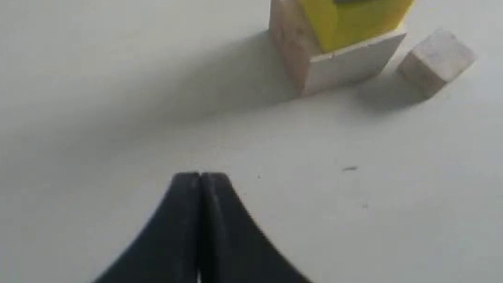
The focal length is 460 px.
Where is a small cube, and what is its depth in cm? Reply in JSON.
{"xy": [441, 58], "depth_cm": 38.7}
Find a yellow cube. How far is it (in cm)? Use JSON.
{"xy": [343, 24], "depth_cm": 31.9}
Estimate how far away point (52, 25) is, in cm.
48.2
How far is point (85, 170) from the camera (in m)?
0.42
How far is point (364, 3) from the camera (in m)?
0.30
